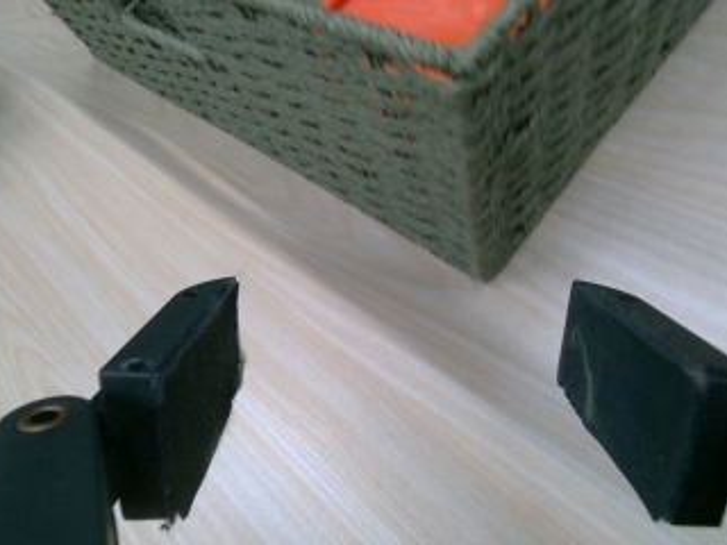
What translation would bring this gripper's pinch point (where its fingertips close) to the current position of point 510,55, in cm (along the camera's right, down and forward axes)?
(3.1, -6.1, 1.2)

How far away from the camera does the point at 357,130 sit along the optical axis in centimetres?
17.7

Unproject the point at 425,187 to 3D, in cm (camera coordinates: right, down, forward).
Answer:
(2.2, -3.0, 17.5)

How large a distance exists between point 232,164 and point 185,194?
3.5cm

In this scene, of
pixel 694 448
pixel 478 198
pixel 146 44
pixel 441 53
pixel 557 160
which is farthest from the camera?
pixel 146 44

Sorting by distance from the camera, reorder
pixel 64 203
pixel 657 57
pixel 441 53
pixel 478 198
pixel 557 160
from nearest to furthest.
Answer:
1. pixel 441 53
2. pixel 478 198
3. pixel 557 160
4. pixel 657 57
5. pixel 64 203

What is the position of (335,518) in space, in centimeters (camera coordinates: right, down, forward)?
(-1.1, 9.8, 19.4)

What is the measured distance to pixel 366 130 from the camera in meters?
0.17

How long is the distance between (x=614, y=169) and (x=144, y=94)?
0.32 m

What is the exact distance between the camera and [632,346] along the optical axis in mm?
80

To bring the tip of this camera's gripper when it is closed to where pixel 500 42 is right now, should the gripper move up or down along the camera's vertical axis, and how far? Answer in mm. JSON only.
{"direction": "up", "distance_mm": 61}

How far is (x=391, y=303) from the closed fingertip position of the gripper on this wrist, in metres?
0.11

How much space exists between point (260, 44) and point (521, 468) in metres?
0.18

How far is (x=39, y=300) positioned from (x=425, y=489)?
258mm

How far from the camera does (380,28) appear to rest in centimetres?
12.9

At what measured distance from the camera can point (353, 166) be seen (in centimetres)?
20.8

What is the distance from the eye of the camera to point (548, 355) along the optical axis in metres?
0.20

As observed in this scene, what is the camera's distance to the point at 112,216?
12.21 inches

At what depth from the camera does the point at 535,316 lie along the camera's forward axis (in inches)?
8.03

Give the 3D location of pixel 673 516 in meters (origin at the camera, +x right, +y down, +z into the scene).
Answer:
(0.045, 0.035, 0.072)

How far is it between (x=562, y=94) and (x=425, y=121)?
0.06m

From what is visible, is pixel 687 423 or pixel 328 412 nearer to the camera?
pixel 687 423

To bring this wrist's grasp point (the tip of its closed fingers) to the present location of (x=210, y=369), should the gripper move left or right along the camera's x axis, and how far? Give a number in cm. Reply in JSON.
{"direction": "left", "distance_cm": 3.2}

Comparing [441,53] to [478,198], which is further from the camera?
[478,198]

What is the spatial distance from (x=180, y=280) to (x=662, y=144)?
245 millimetres

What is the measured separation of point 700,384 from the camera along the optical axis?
6.6cm

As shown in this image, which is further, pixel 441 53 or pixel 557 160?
pixel 557 160
